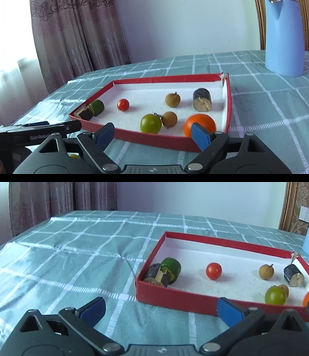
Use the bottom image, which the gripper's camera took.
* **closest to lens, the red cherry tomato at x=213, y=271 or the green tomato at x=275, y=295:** green tomato
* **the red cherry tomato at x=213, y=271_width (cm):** 3
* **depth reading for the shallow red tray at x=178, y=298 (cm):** 19
